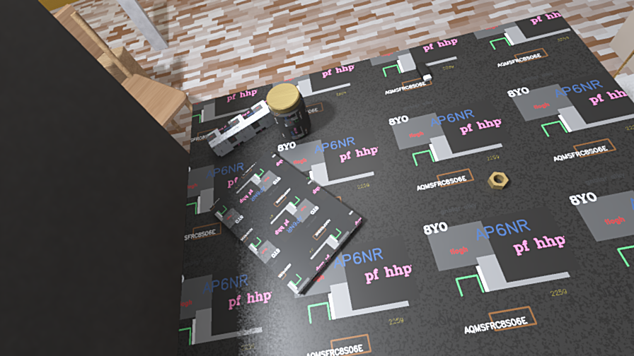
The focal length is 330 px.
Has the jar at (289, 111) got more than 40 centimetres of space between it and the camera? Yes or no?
Yes
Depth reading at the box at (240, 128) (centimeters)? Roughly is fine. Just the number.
69
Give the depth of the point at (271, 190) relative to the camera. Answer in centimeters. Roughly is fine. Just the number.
64
